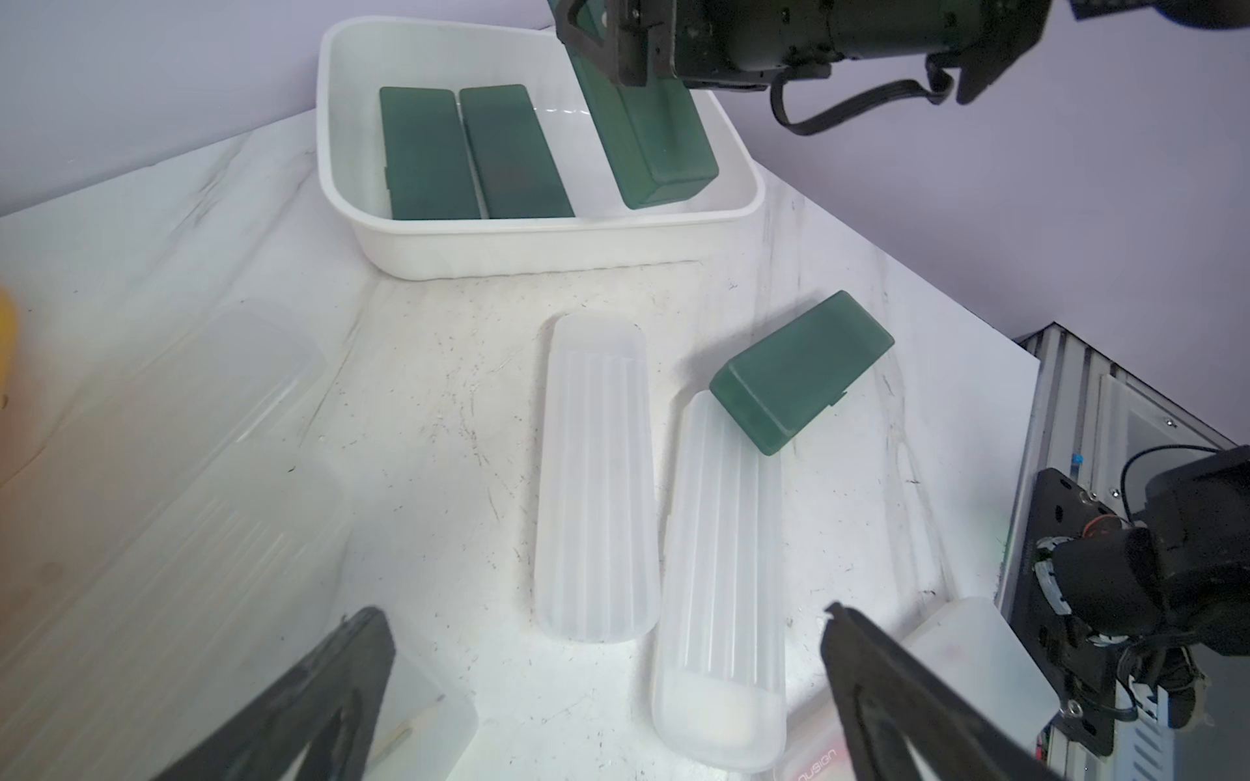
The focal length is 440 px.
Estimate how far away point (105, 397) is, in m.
0.27
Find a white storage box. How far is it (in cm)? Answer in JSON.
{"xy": [541, 236], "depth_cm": 33.8}
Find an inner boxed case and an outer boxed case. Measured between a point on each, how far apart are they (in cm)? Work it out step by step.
Inner boxed case: pixel (515, 155), depth: about 40.4 cm
Outer boxed case: pixel (422, 155), depth: about 38.1 cm
Difference across the image: about 7.6 cm
Depth difference = 40.4 - 38.1 = 2.3 cm
Distance = sqrt(difference across the image^2 + depth difference^2) = sqrt(7.6^2 + 2.3^2) = 7.9 cm
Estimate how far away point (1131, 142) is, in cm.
40.2
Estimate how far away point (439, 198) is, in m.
0.36
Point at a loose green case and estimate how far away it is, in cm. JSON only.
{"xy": [801, 368], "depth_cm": 34.2}
